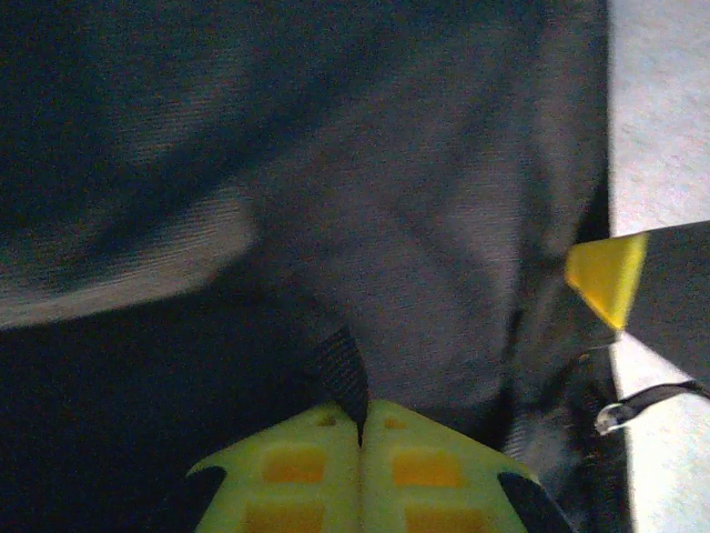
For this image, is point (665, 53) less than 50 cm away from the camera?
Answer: Yes
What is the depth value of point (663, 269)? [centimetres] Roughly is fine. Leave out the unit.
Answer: 14
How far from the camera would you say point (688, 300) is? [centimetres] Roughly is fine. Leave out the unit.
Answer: 14
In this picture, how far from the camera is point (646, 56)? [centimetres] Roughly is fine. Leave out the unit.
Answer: 30
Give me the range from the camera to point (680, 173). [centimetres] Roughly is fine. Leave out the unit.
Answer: 32
